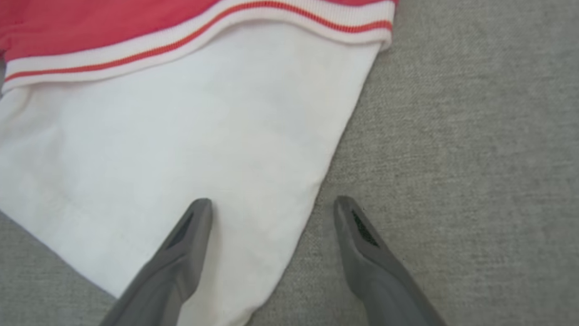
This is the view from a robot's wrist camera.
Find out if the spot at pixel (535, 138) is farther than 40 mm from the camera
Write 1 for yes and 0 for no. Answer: 1
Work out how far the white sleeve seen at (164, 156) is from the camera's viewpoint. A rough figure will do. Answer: 113 mm
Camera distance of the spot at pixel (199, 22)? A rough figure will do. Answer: 133 mm
